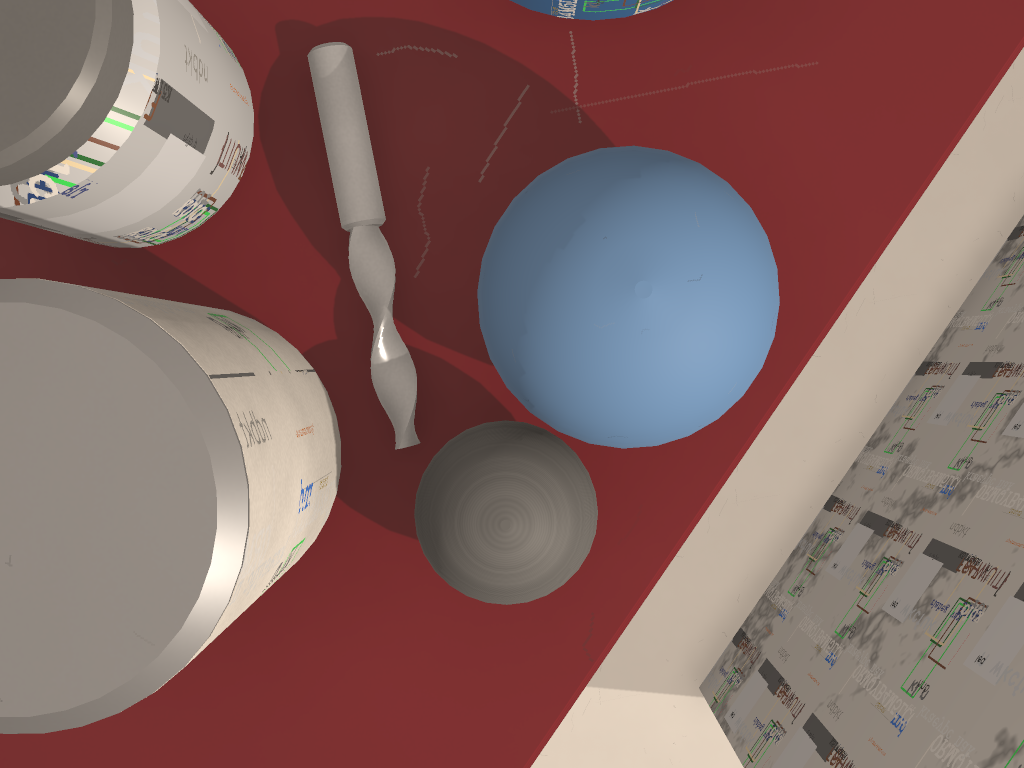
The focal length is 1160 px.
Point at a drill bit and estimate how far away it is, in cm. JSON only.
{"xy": [364, 228], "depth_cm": 28.4}
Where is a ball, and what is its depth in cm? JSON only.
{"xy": [506, 512], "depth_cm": 25.2}
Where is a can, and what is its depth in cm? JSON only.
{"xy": [142, 490], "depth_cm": 18.4}
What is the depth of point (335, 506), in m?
0.294
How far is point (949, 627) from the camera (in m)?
0.810
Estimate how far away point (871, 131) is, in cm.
29.2
